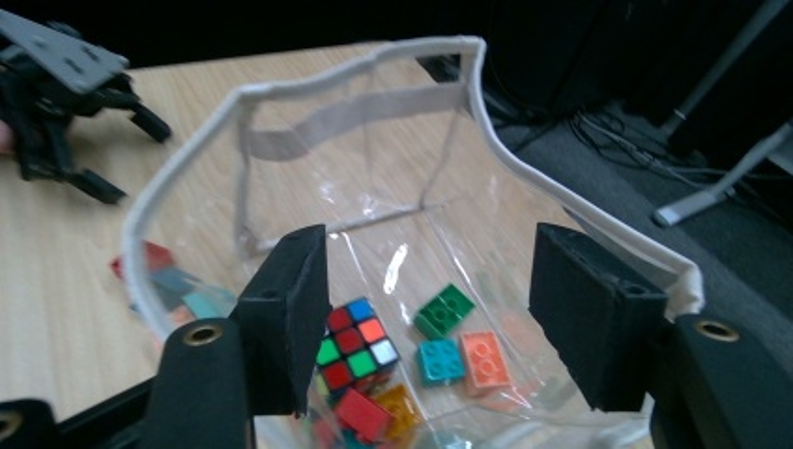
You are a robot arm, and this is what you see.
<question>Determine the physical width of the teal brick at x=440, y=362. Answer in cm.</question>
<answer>My estimate is 3.7 centimeters.</answer>
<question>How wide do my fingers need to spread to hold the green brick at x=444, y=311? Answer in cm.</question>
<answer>Just about 3.1 centimeters.</answer>
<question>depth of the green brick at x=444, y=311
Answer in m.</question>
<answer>It's 0.358 meters away.</answer>
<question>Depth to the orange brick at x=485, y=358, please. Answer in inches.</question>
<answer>The depth is 13.5 inches.</answer>
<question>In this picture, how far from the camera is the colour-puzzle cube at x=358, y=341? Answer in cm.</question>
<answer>Depth: 29.0 centimeters.</answer>
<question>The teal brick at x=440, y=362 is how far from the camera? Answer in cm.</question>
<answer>Looks like 32.9 centimeters.</answer>
